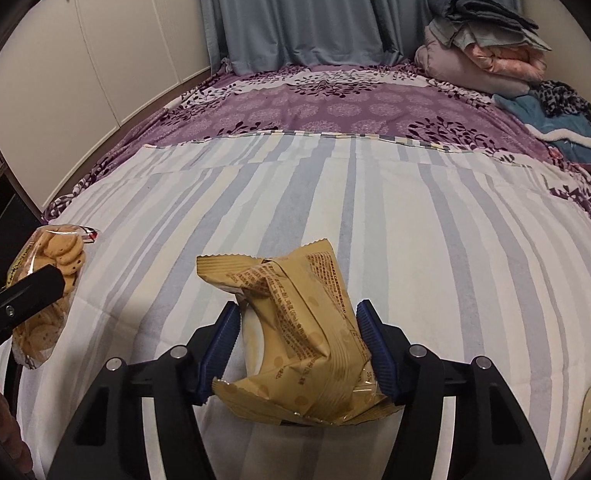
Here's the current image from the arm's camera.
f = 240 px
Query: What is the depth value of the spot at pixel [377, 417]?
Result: 2.7 in
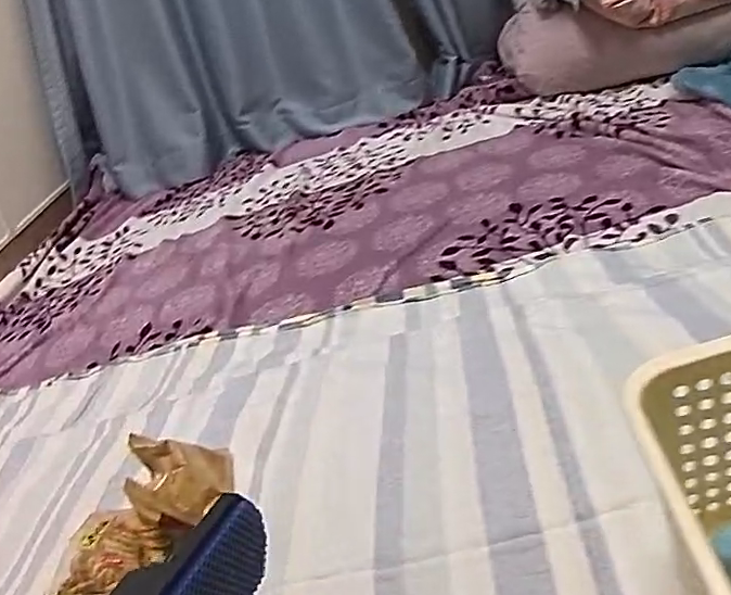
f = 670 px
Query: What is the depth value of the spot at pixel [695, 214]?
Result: 29.9 in
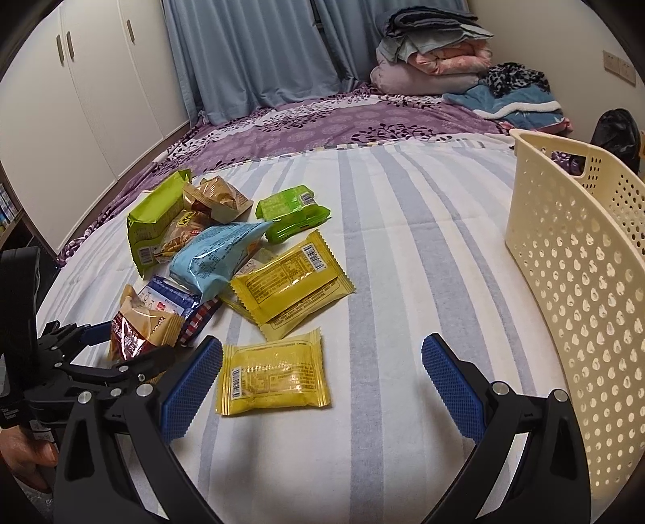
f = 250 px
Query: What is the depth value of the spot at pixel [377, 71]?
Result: 41.3 in
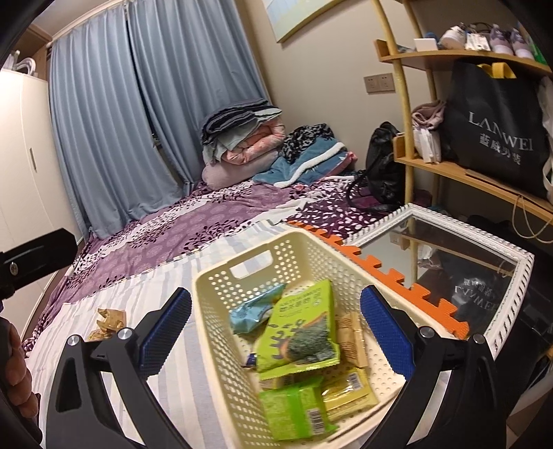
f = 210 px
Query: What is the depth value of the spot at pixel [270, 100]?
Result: 63.5 in
